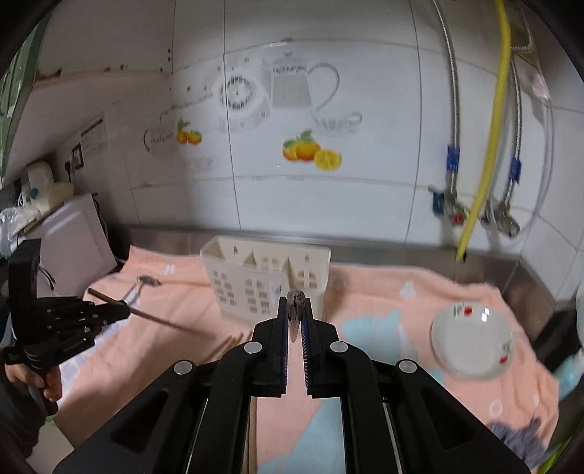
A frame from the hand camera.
(1) From the camera, how far is the spot at column 149, row 123?
Options: 129 mm | 368 mm | 217 mm | 623 mm
Solution: 368 mm
(2) Seen from the camera, which is farther off, the spot at column 277, row 222 or the spot at column 434, row 115?
Options: the spot at column 277, row 222 | the spot at column 434, row 115
Solution: the spot at column 277, row 222
(3) What distance separates the spot at column 339, row 203 from the camera?
Options: 234 mm | 383 mm | 626 mm
Solution: 383 mm
